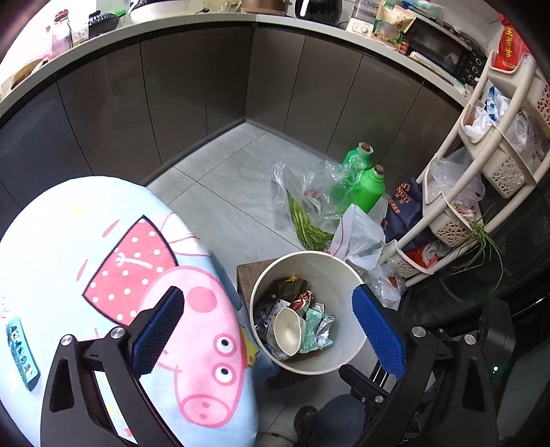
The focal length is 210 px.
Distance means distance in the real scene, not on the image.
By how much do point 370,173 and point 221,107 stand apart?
91.5 cm

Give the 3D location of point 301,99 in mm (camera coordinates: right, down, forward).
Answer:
(177, -740, 1017)

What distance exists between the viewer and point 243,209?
0.96 meters

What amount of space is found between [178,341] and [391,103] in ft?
3.69

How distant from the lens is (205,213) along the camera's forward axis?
3.025 ft

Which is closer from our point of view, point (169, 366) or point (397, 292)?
point (169, 366)

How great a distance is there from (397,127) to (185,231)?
1.06 m

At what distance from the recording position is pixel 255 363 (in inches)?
7.22

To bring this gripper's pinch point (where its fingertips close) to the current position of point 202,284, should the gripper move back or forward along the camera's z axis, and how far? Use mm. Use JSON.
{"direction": "forward", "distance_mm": 66}

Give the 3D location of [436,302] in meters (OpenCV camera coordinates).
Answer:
(0.664, 0.284, 0.612)

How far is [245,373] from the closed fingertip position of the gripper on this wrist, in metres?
0.10

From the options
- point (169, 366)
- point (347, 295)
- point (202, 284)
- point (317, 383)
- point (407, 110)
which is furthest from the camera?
point (407, 110)

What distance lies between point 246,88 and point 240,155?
18.80 inches

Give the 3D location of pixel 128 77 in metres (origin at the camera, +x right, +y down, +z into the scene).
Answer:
(-0.527, -0.575, 0.491)

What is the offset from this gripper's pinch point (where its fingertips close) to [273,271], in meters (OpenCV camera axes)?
(0.007, 0.029, 0.207)

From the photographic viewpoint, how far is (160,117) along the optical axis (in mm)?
769

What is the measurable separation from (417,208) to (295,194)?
52.1 centimetres

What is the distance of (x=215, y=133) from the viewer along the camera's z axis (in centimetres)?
119.0

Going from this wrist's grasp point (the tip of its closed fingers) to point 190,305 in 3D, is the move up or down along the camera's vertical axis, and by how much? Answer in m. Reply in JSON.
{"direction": "down", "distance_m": 0.036}

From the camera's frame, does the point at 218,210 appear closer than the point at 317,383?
No

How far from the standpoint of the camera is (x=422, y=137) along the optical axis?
2.473 ft

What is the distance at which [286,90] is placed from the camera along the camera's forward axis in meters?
1.02

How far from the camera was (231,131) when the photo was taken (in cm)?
128.2

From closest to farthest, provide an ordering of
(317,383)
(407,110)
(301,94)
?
(317,383)
(407,110)
(301,94)

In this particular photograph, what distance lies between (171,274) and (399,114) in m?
1.09

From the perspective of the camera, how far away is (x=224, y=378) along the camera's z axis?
0.15 m

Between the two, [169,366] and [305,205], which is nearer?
[169,366]
